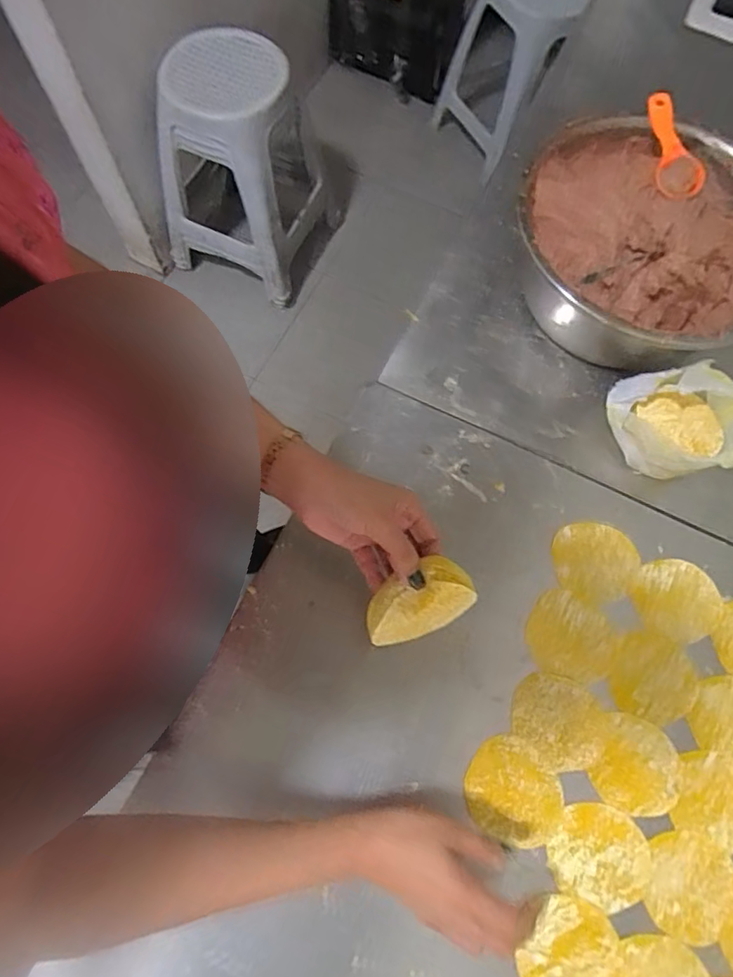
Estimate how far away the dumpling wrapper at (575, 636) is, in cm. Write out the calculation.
Endpoints: (526, 622), (612, 651)
Physical size ~ 8.7 cm
Apparent size = sqrt((612 - 526)**2 + (651 - 622)**2) = 91 px
Focal length ~ 550 px
Depth = focal length * physical size / apparent size = 550 * 8.7 / 91 = 52.6 cm
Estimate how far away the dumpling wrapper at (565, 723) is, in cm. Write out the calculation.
Endpoints: (519, 683), (596, 758)
Physical size ~ 9.9 cm
Apparent size = sqrt((596 - 519)**2 + (758 - 683)**2) = 107 px
Depth = focal length * physical size / apparent size = 550 * 9.9 / 107 = 50.9 cm
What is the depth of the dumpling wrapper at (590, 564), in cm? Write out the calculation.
Endpoints: (552, 564), (640, 564)
Physical size ~ 8.8 cm
Apparent size = 640 - 552 = 88 px
Depth = focal length * physical size / apparent size = 550 * 8.8 / 88 = 55.0 cm
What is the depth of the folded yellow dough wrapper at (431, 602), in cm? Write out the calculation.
Endpoints: (369, 639), (469, 575)
Physical size ~ 8.8 cm
Apparent size = sqrt((469 - 369)**2 + (639 - 575)**2) = 119 px
Depth = focal length * physical size / apparent size = 550 * 8.8 / 119 = 40.7 cm
